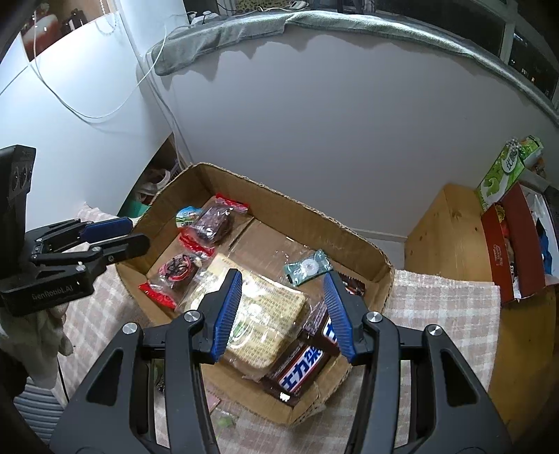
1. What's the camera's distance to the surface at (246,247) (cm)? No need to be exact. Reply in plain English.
Looks like 25 centimeters.
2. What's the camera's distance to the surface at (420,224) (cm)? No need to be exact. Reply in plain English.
Looks like 73 centimeters.
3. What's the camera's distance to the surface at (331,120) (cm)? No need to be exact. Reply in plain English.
Looks like 51 centimeters.
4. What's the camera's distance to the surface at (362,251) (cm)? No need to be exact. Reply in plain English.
Looks like 18 centimeters.
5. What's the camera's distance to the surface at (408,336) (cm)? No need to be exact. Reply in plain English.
Looks like 6 centimeters.
